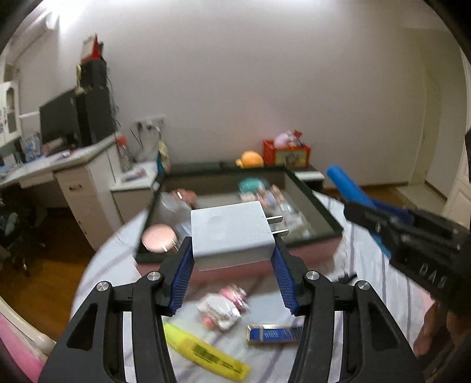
Give your best guess for how wide the white charger block is.
[A] 0.02 m [B] 0.05 m [C] 0.01 m [D] 0.10 m
[B] 0.05 m
please estimate depth for the white charger block
[A] 0.11 m [B] 0.06 m
[A] 0.11 m
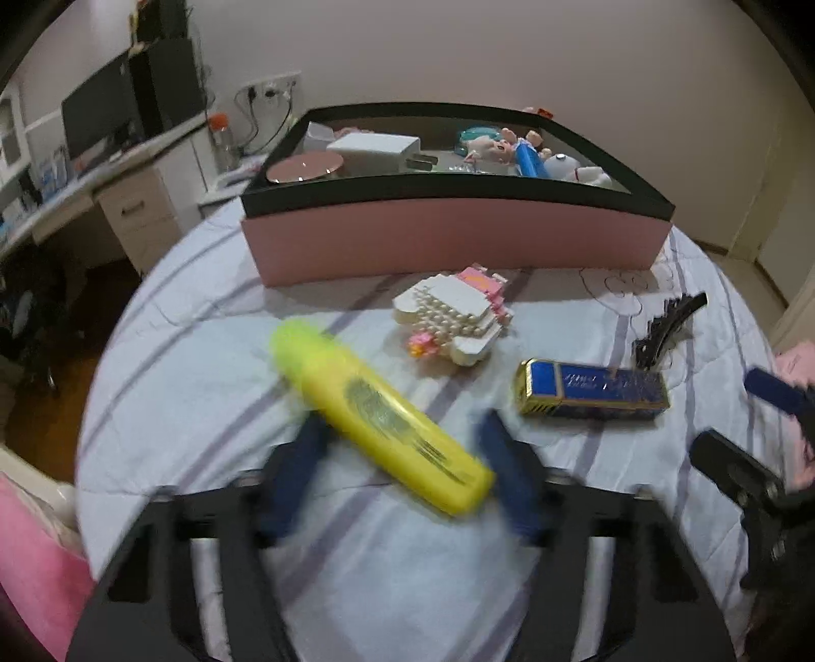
Give your best guess for how wide the yellow highlighter is.
[A] 0.02 m [B] 0.05 m
[A] 0.02 m
please estimate depth for the yellow highlighter
[A] 0.15 m [B] 0.11 m
[B] 0.11 m
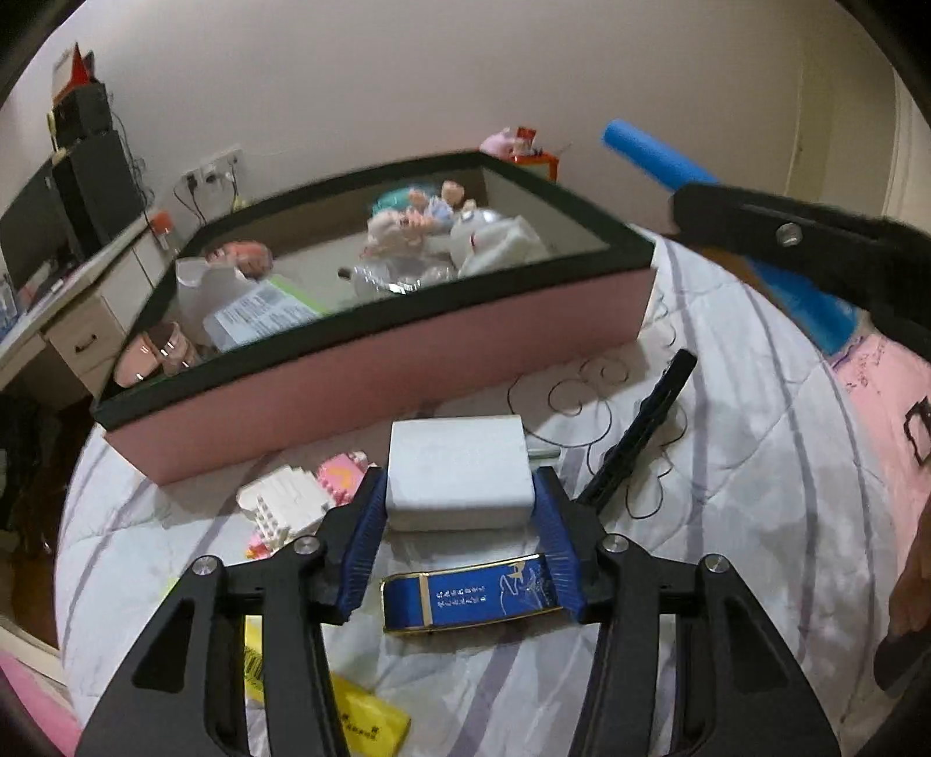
please estimate depth for the white charger block seen at (457, 474)
[A] 0.11 m [B] 0.07 m [C] 0.04 m [D] 0.03 m
[A] 0.11 m
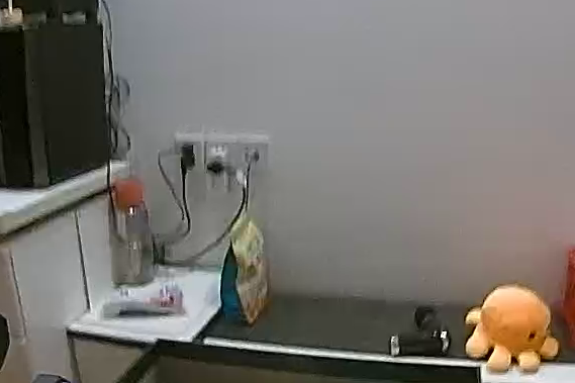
please estimate depth for the orange plush octopus
[A] 1.18 m [B] 0.78 m
[A] 1.18 m
